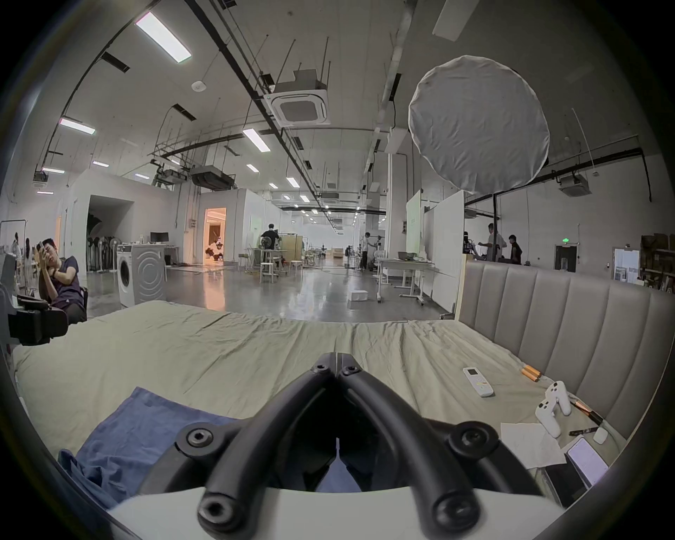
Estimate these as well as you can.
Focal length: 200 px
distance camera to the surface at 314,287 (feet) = 14.2
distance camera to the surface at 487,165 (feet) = 2.7
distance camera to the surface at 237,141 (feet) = 17.9
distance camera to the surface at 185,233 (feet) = 19.4
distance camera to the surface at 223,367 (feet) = 1.6
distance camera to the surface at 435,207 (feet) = 11.0
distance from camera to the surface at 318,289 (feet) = 13.5
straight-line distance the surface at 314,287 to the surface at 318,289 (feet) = 0.8
